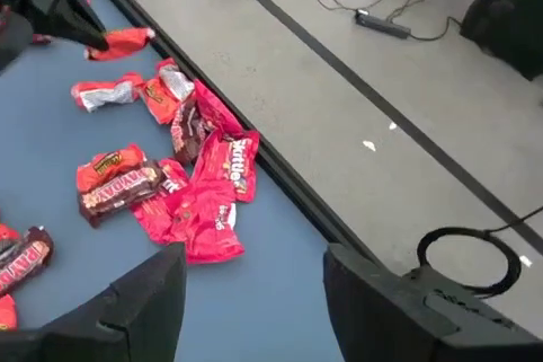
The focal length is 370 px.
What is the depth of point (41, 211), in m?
0.369
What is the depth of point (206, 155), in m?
0.403
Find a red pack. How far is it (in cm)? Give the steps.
Location: (225, 161)
Endpoints: (196, 162), (255, 166)
Apparent size = √((255 - 196)² + (166 - 162)²) = 59 px
Real size ≈ 6.5 cm
Distance from the camera = focal length × real size / apparent size = 370 × 6.5 / 59 = 40.8 cm
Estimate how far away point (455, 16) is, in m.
2.039
